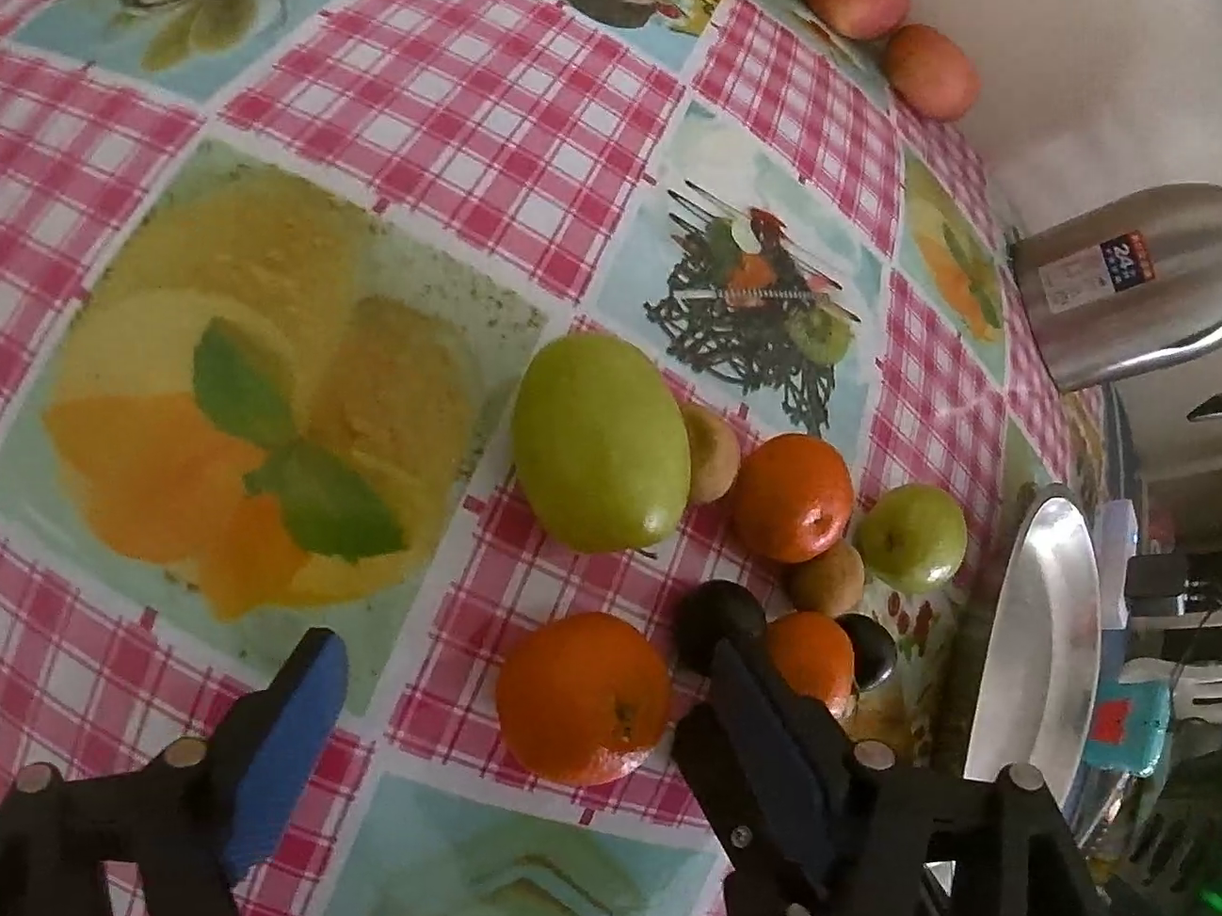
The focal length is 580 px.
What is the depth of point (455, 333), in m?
0.144
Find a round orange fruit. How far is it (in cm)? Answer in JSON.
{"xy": [811, 650], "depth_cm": 13.6}
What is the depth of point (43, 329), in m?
0.106
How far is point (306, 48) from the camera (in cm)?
13.7
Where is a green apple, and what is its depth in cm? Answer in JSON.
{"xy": [910, 540], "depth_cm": 15.9}
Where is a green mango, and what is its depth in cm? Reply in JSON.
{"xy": [597, 425], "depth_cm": 11.8}
